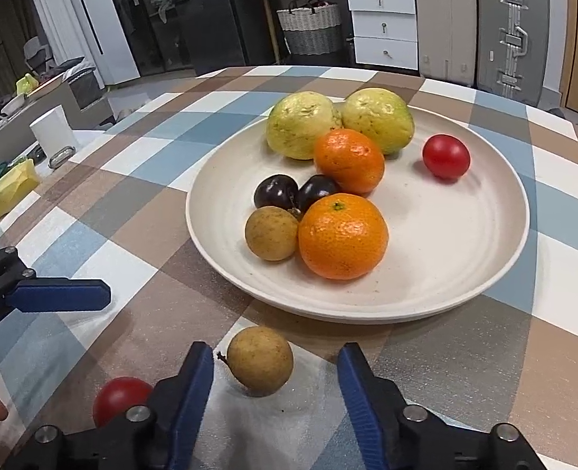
Input: the spot at 126,107 vs the spot at 53,58, which is further away
Output: spot at 53,58
Input: From where this photo was taken, how far away is the spot at 452,110? Answer in centimetres. Leave out the unit.
Output: 28
Input: How far is the spot at 164,56 from where the picture was taken? Answer in centimetres. Leave out the unit.
Output: 229
Input: which of the spot at 43,399 and the spot at 144,56 does the camera see from farther away
Output: spot at 144,56
Input: Please report the distance between the lens and the spot at 154,276. Answer in centimetres. Leave out the unit.
Output: 18
Input: what's the real distance the spot at 154,276 to the spot at 126,107
Answer in centimetres. Leave out the unit.
Output: 251
